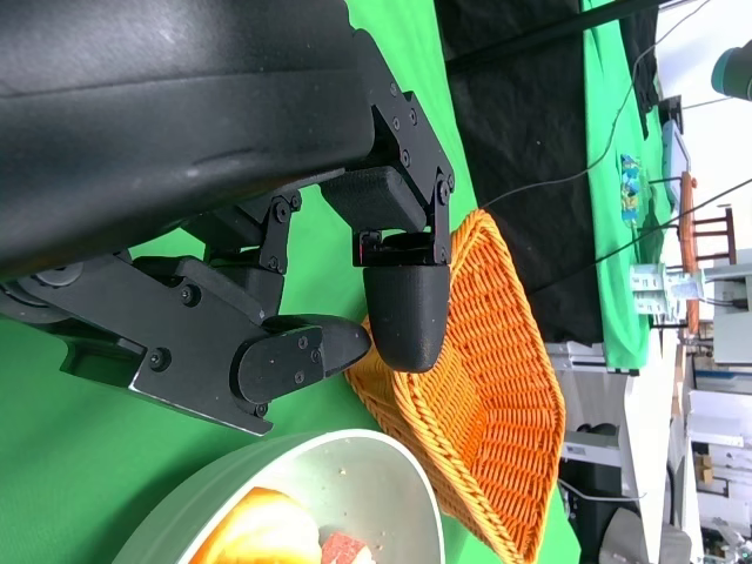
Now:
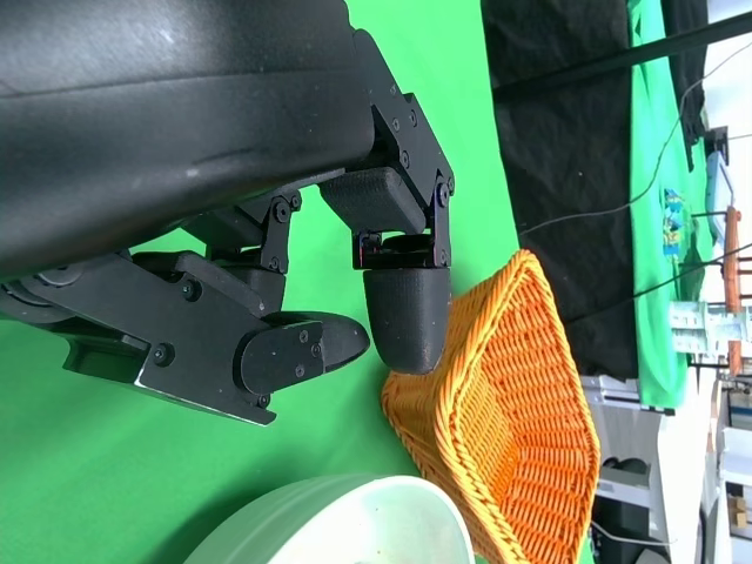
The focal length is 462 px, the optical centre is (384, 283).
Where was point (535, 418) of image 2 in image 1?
[501, 381]
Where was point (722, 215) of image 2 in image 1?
[677, 181]
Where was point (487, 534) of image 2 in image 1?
[454, 490]
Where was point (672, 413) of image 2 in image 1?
[637, 373]
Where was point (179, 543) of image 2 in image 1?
[134, 515]
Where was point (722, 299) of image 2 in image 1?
[679, 261]
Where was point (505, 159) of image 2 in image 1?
[464, 132]
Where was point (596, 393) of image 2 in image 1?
[564, 359]
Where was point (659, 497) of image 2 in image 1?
[628, 455]
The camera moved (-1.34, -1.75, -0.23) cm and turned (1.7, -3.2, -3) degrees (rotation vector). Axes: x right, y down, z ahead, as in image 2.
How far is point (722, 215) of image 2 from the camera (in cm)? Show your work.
Match in image 1: (677, 181)
Lens distortion: small
With the camera's turn undone = (677, 181) rotated by (-1.7, 3.2, 3) degrees = (718, 208)
Parallax in y = 208 - 215 = -7 px, too small to triangulate
Estimated depth ≈ 114.5 cm
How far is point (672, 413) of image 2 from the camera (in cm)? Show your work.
Match in image 1: (637, 373)
Lens distortion: small
With the camera's turn undone = (637, 373) rotated by (-1.7, 3.2, 3) degrees = (668, 405)
Parallax in y = 405 - 413 = -8 px, too small to triangulate
Estimated depth ≈ 91.4 cm
